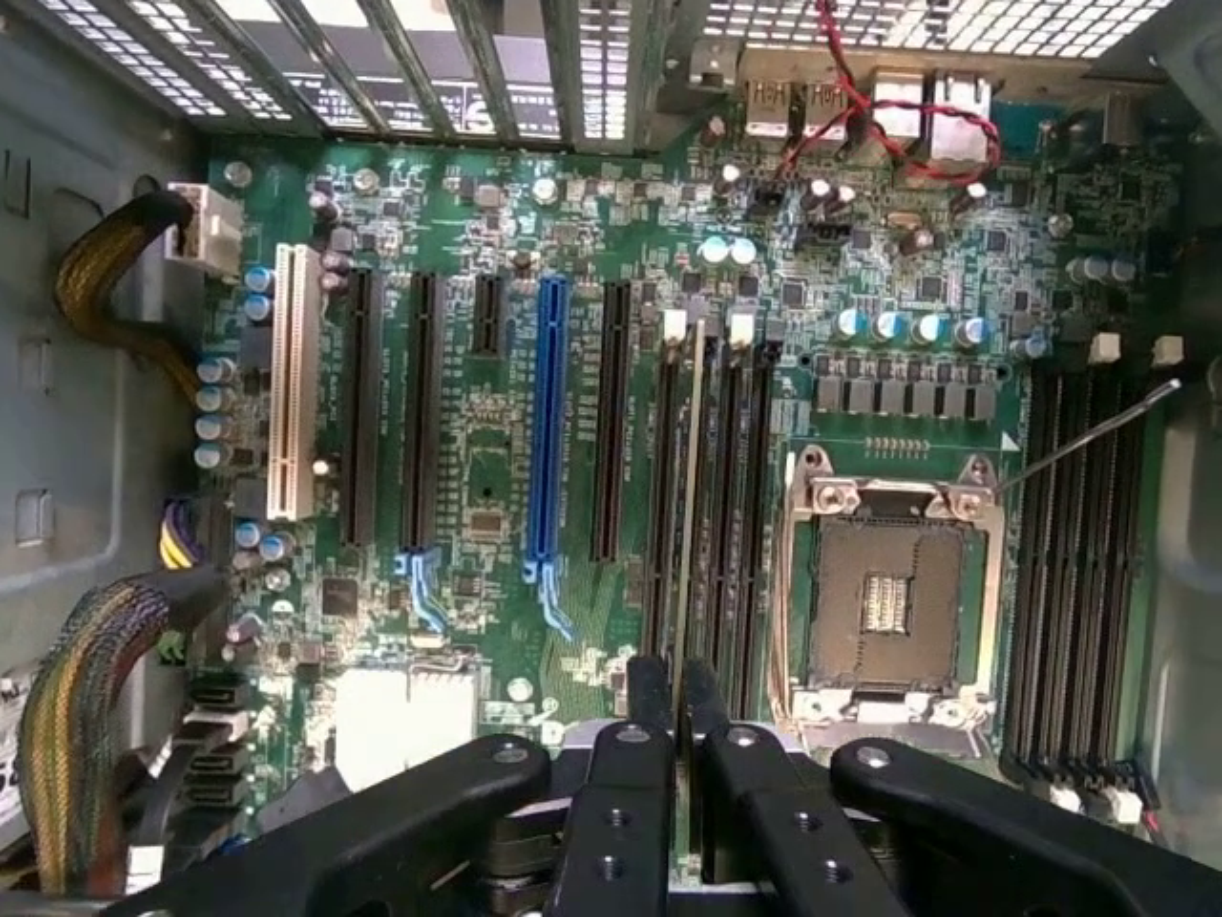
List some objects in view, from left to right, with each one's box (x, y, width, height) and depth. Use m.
1. black braided cable bundle: [17, 567, 212, 329], 0.166 m
2. black braided cable bundle: [53, 191, 146, 206], 0.174 m
3. green computer motherboard: [204, 105, 974, 705], 0.244 m

